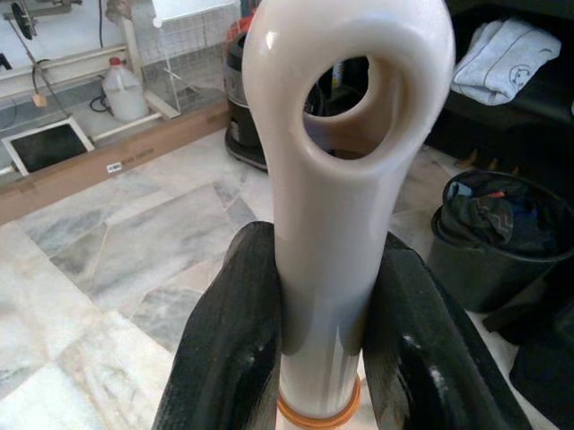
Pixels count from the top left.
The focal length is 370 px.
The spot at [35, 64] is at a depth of 1.27 m.
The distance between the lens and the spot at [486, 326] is 0.88 m.
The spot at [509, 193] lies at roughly 0.84 m from the camera.
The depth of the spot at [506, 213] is 0.80 m.
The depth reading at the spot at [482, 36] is 0.83 m.
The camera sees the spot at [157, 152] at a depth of 1.33 m.
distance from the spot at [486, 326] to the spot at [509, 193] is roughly 0.33 m
